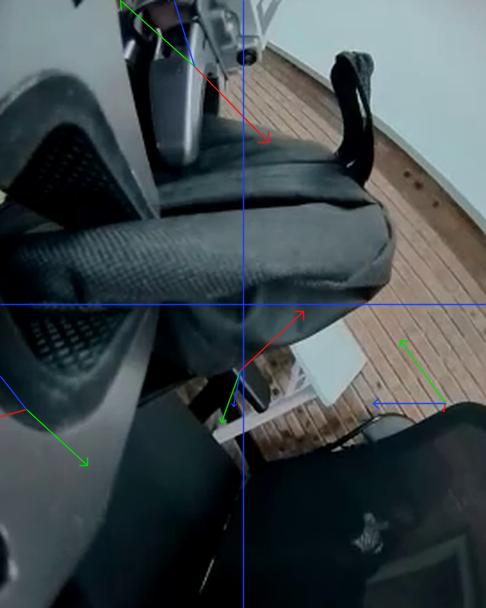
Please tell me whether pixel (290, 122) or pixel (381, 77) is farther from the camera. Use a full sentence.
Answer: Of the two, pixel (290, 122) and pixel (381, 77), the farther is pixel (290, 122).
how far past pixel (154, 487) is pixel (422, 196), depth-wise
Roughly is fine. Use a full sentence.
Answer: The depth of pixel (422, 196) exceeds that of pixel (154, 487) by 0.43 m.
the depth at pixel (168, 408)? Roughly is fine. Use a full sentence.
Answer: The camera's distance to pixel (168, 408) comes out to 0.60 m.
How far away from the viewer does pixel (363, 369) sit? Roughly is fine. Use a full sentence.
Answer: From the viewpoint of this photo, pixel (363, 369) is 1.00 m away.
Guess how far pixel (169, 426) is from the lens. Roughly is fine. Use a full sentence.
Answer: The camera's distance to pixel (169, 426) comes out to 0.57 m.
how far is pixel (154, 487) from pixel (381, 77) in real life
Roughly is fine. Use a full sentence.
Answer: Going straight from pixel (381, 77) to pixel (154, 487) covers 1.69 m.
